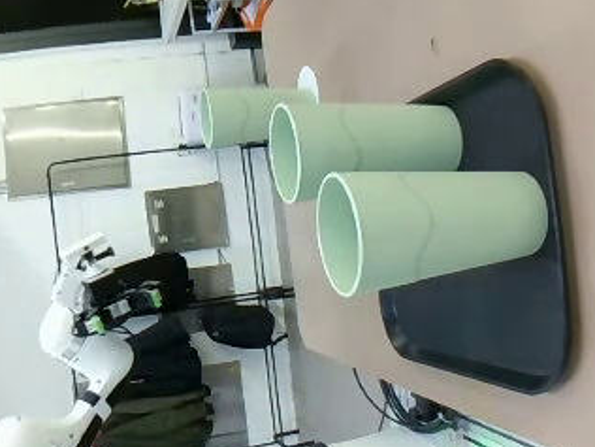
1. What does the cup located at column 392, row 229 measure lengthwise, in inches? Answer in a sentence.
Physically, the cup located at column 392, row 229 is about 6.7 in in length.
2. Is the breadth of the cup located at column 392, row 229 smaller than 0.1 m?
yes
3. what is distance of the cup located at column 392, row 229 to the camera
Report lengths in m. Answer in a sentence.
Relative to the camera, the cup located at column 392, row 229 sits at a depth of 0.435 m.
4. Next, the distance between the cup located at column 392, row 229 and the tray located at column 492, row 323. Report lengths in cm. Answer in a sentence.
The distance of the cup located at column 392, row 229 from the tray located at column 492, row 323 is about 19.9 cm.
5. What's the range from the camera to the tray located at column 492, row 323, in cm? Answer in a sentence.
The camera sees the tray located at column 492, row 323 at a depth of 57.4 cm.
